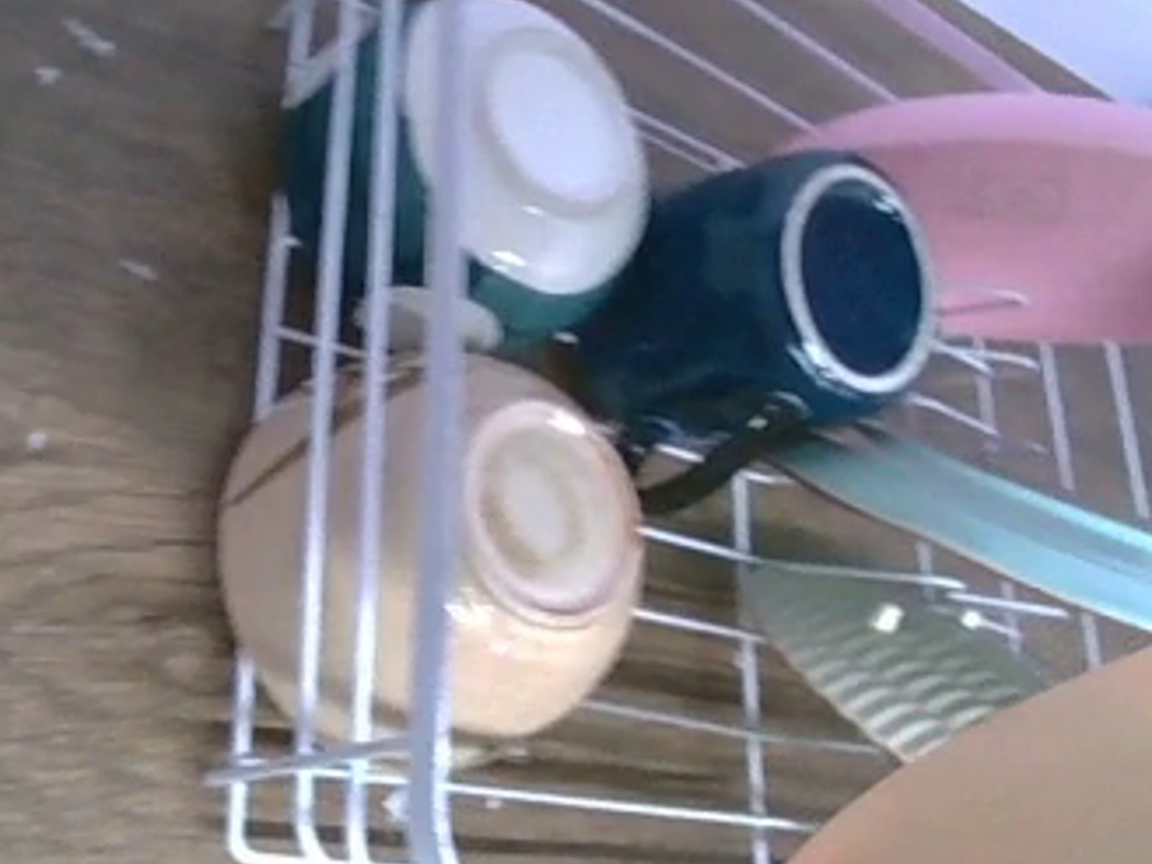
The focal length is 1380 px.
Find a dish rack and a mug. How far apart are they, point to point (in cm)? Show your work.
Dish rack: pixel (653, 809), depth ~ 42.4 cm
Mug: pixel (768, 320), depth ~ 39.5 cm
Difference in the image plane ~ 15.4 cm
Depth difference = 42.4 - 39.5 = 2.9 cm
Distance = sqrt(difference in the image plane**2 + depth difference**2) = sqrt(15.4**2 + 2.9**2) = 15.7 cm
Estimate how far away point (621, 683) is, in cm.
44.8
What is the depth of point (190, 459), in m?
0.373
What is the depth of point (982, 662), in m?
0.419
